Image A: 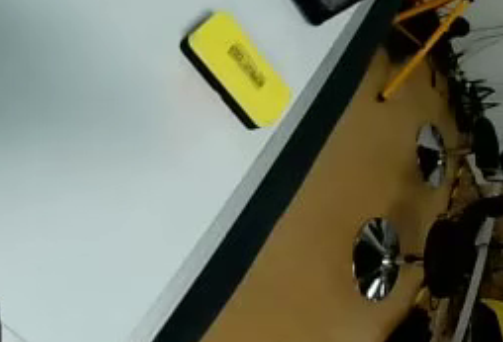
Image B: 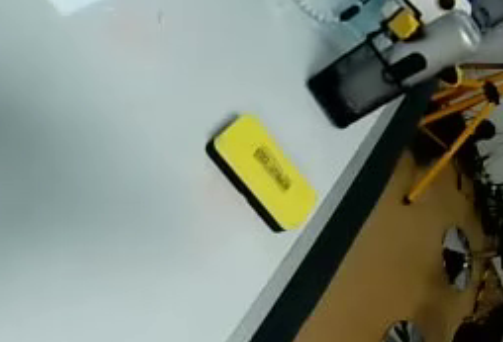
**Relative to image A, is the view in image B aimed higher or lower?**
Higher.

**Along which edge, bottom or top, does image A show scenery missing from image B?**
Bottom.

